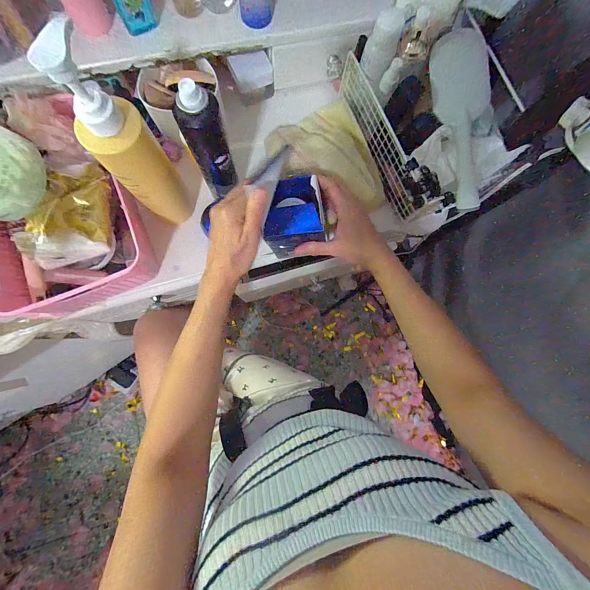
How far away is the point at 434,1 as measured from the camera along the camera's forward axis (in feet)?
1.09

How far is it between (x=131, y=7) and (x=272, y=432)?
558 mm

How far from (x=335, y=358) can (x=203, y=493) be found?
0.92 meters

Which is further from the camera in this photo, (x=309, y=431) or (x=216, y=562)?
(x=309, y=431)

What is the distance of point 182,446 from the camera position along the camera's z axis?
0.28 metres

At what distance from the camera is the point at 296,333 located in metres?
1.17

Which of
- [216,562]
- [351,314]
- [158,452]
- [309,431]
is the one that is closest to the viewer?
[216,562]

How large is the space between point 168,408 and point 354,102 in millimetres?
512

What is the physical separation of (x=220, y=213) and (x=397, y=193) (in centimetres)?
27.7

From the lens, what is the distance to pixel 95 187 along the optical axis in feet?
1.18

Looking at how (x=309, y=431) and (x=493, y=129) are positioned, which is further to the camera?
(x=493, y=129)

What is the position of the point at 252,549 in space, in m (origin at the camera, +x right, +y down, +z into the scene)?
(-0.031, 0.186, 0.201)

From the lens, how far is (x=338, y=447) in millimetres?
293

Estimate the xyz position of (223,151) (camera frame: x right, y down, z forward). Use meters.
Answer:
(-0.089, -0.179, 0.342)

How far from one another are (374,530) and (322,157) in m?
0.42

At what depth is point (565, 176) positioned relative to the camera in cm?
30.6

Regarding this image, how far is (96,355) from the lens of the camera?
1284 millimetres

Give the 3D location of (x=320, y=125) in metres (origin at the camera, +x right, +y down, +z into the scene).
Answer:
(0.041, -0.278, 0.450)

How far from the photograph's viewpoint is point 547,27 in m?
0.32

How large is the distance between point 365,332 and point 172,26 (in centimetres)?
106.4

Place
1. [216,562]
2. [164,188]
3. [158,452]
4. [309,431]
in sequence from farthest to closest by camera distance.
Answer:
1. [164,188]
2. [309,431]
3. [158,452]
4. [216,562]

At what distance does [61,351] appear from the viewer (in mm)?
1165

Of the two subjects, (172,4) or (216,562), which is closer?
(216,562)
